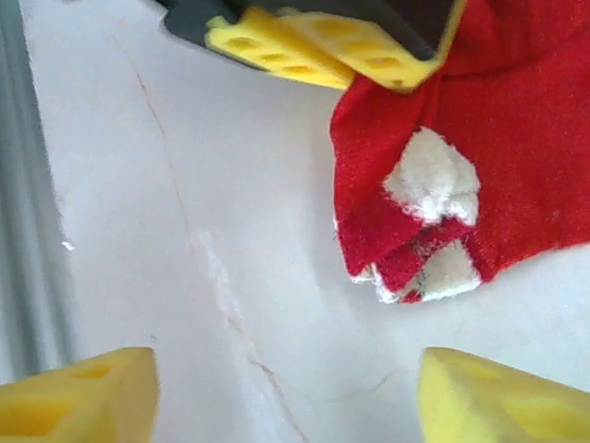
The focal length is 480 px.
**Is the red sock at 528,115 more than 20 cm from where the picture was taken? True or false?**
False.

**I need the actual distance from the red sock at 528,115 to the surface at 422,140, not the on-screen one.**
It comes to 3.7 cm.

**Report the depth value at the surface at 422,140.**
Somewhere near 13.3 cm.

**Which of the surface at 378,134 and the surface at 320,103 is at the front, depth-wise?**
The surface at 378,134.

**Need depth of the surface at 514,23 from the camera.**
14.8 cm from the camera.

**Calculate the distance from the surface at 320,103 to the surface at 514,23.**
6.6 cm or so.

